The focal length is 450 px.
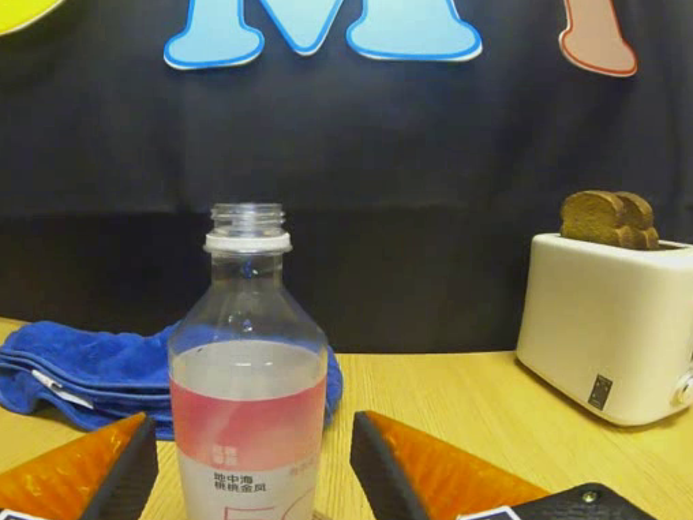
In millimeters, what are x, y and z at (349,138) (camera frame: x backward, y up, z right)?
(-449, 143, 7)

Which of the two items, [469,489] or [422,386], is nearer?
[469,489]

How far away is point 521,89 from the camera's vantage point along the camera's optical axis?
17.50 inches

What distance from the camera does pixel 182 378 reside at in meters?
0.135

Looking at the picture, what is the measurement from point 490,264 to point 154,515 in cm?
41.5

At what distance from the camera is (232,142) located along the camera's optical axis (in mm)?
449

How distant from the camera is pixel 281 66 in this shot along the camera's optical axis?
43.5cm

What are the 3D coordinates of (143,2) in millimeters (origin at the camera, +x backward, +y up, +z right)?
(-417, 366, -235)

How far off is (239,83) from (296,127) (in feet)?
0.284

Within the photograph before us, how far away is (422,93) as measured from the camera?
1.450ft

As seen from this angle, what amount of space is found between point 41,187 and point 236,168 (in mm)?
266

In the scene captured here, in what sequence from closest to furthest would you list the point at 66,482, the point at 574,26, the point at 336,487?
the point at 66,482, the point at 336,487, the point at 574,26

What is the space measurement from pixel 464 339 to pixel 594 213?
218mm

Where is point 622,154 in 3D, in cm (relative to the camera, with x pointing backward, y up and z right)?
(-46.0, 13.6, 35.6)

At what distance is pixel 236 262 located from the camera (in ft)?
0.473

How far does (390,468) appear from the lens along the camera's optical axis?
0.112m

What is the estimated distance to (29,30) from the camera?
41.5 cm

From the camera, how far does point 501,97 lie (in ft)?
1.459

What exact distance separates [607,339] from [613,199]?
0.425ft

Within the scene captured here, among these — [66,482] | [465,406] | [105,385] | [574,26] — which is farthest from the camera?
[574,26]

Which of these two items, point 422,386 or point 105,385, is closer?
point 105,385

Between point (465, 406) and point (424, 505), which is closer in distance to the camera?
point (424, 505)

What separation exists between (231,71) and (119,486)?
46.5 cm
